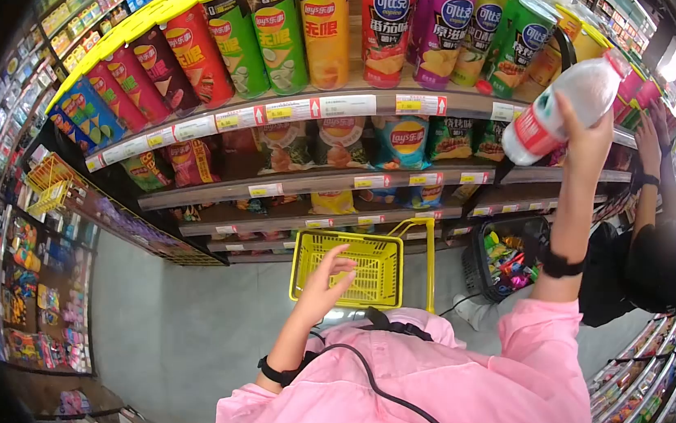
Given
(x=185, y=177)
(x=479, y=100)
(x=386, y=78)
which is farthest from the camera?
(x=185, y=177)

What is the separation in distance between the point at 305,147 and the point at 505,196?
0.79m

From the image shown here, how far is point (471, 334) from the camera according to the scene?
108.0cm

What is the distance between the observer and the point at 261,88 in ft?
1.29

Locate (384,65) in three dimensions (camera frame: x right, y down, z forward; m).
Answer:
(0.071, -0.231, 0.343)

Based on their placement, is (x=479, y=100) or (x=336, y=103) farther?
(x=479, y=100)

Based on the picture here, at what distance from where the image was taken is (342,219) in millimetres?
909

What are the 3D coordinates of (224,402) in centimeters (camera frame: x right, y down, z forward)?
(-19.3, 31.1, 29.2)

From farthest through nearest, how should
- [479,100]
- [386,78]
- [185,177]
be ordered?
[185,177] → [479,100] → [386,78]

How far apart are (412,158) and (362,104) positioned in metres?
0.23

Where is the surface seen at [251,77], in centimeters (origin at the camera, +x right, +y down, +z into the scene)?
(-15.3, -23.1, 37.1)

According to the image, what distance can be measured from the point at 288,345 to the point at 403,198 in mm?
663

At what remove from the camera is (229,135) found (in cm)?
63.1

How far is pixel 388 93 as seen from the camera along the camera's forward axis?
0.41 metres

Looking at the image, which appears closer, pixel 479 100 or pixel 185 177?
pixel 479 100

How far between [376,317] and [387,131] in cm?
40.6

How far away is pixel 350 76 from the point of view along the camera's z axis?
0.39m

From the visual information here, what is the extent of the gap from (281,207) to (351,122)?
1.522 feet

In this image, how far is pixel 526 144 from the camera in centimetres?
24.8

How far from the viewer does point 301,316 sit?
351mm

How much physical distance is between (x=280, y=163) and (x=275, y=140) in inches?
2.19

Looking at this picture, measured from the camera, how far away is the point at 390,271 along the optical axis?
1.02 m
